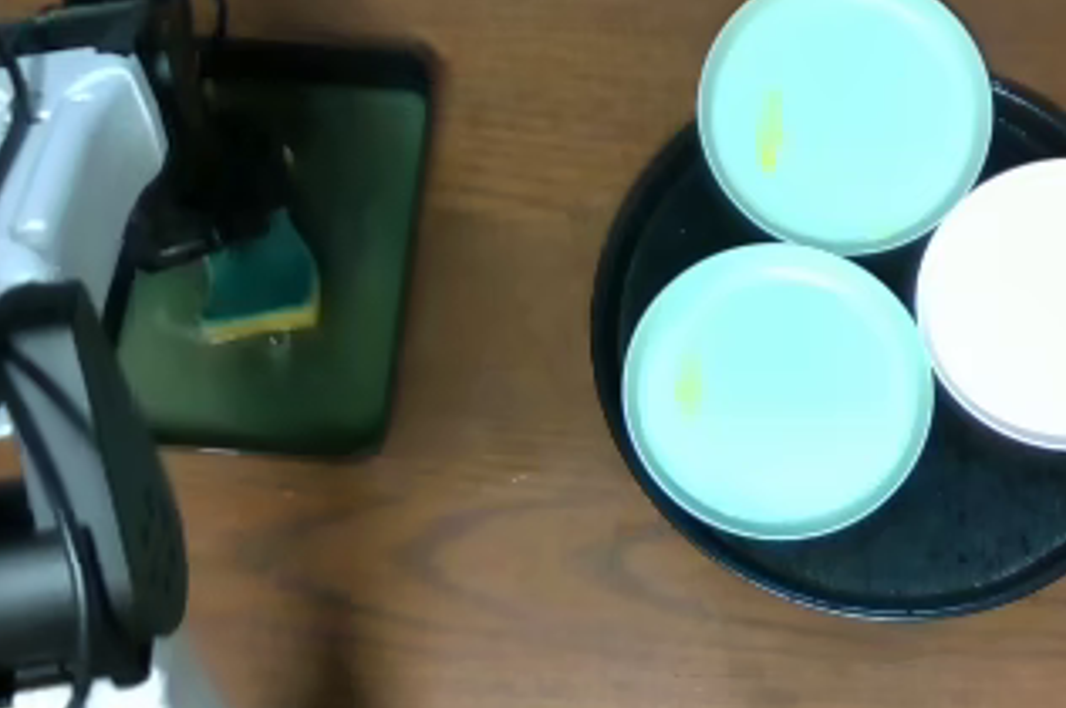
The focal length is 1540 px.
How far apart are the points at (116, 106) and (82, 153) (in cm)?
4.4
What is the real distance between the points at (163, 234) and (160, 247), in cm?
0.8
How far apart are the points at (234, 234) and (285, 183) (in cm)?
4.4
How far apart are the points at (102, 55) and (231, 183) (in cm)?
18.0
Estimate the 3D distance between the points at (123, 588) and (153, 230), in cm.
37.6
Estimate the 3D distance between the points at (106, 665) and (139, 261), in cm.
35.5
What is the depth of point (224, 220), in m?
0.834
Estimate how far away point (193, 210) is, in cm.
80.2
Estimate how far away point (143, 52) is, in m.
0.655
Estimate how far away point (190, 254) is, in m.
0.847
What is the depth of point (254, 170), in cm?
84.0
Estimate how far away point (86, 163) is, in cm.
58.3
